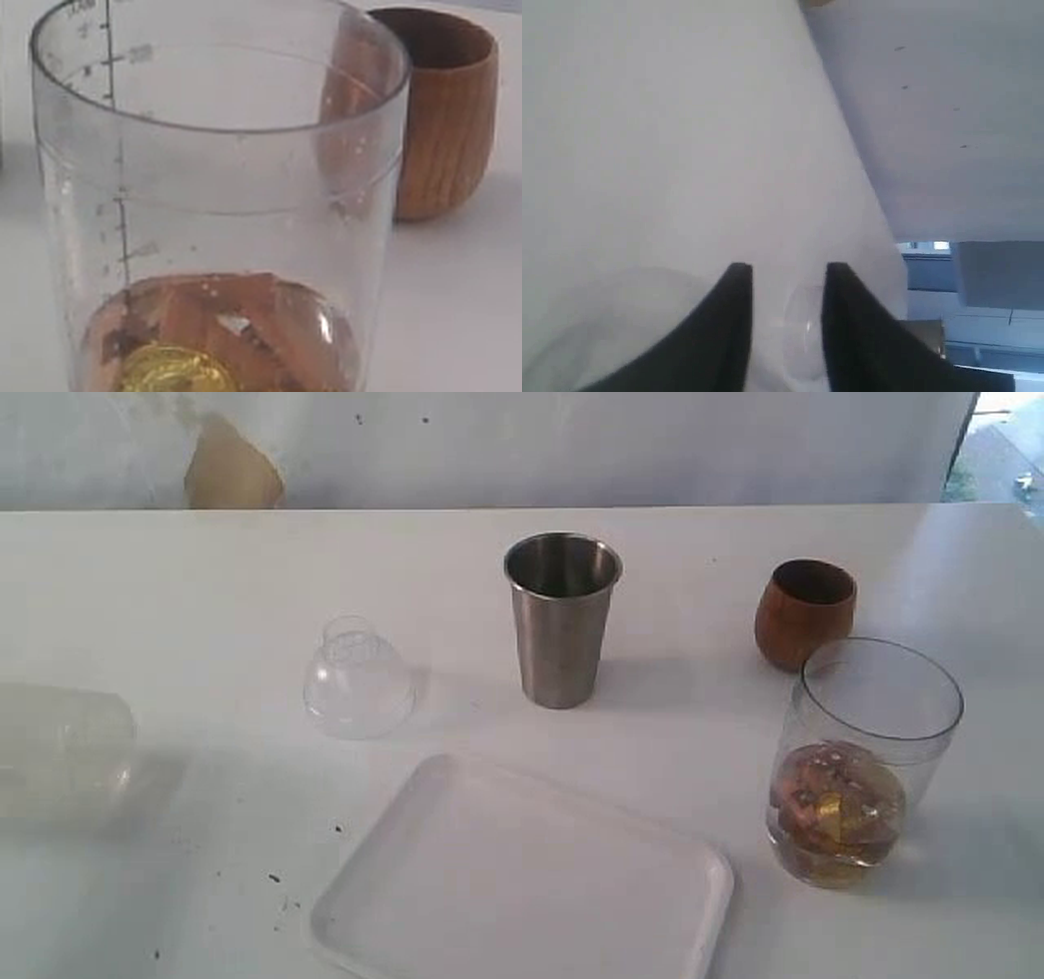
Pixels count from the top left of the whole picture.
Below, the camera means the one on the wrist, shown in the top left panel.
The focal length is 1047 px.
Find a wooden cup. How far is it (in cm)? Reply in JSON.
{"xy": [437, 107], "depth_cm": 42.9}
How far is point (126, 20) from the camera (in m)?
0.257
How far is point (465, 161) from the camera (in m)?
0.456
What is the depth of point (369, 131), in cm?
22.8
